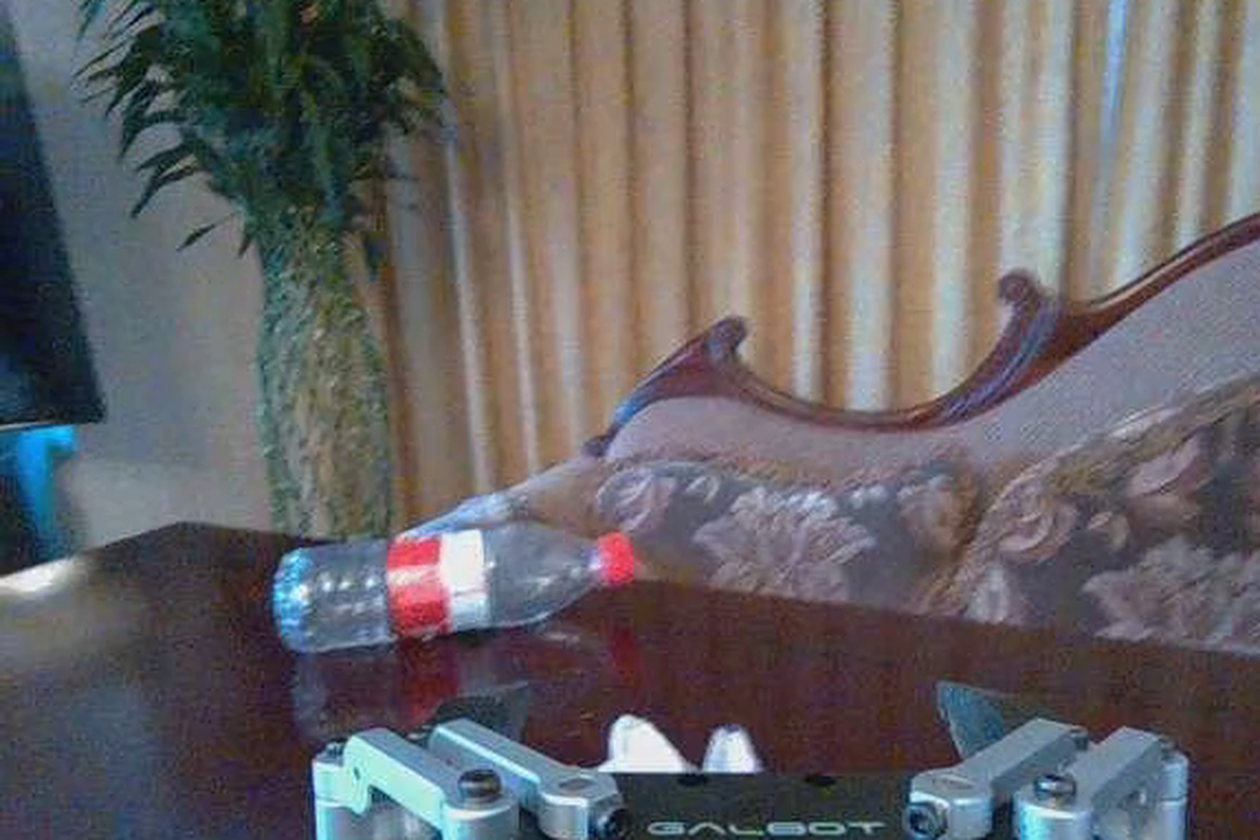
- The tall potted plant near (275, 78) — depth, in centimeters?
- 179.7 centimeters
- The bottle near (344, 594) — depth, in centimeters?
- 48.8 centimeters
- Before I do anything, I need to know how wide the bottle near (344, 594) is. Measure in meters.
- 0.057 meters
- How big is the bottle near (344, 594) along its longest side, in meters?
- 0.210 meters
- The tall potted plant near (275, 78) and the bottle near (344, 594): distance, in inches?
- 69.0 inches
